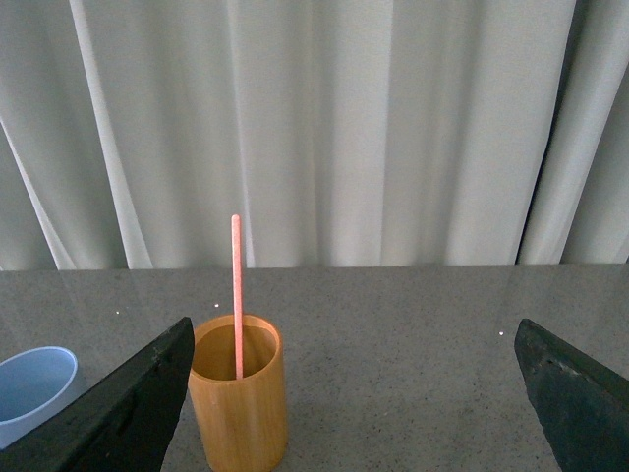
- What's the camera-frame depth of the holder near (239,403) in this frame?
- 29.5 centimeters
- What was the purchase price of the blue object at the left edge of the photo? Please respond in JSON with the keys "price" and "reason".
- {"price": null, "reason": "The purchase price cannot be determined from the photo."}
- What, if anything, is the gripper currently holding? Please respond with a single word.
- Nothing
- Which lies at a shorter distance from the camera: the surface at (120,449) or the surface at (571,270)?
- the surface at (120,449)
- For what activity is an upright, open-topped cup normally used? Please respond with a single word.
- Drinking
